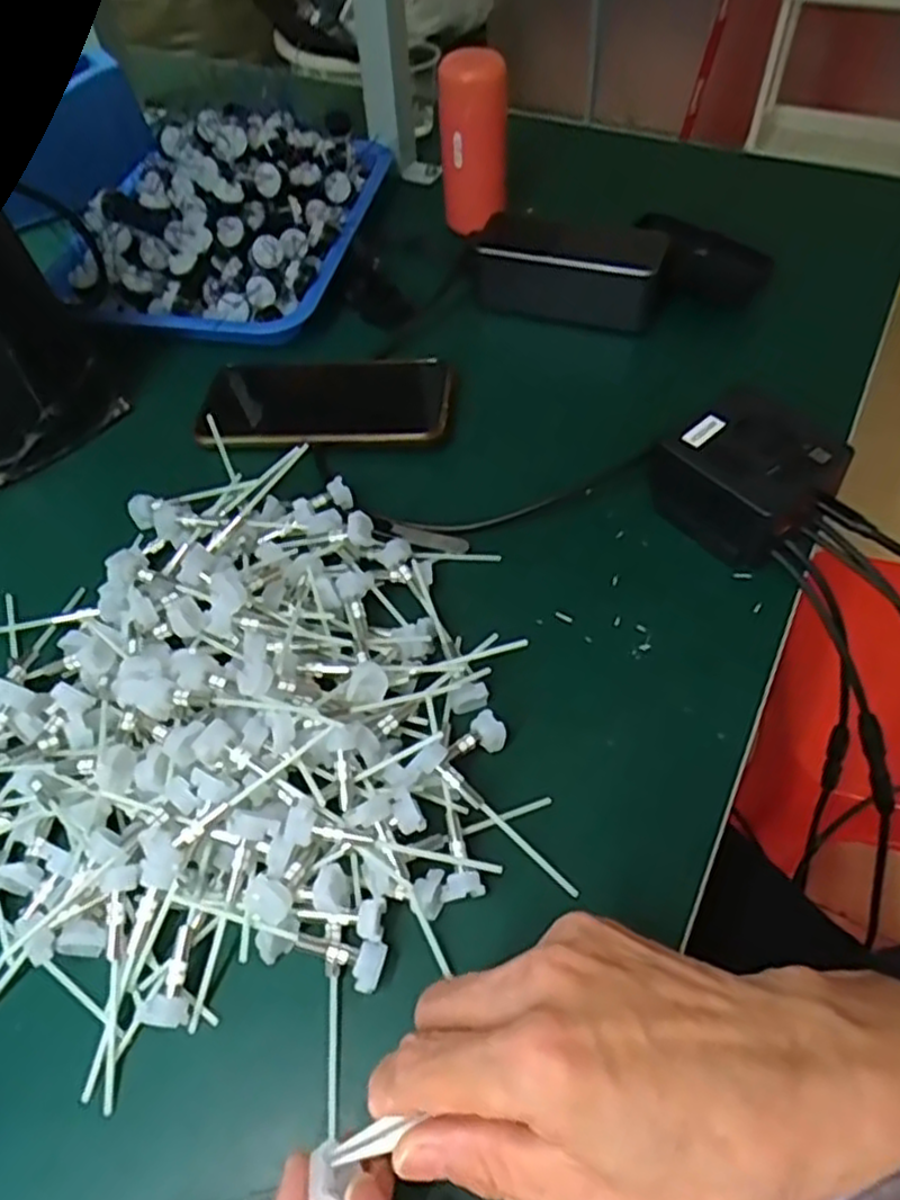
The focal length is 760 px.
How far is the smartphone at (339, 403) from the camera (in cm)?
49.5
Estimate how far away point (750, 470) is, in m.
0.388
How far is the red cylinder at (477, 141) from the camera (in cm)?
57.9
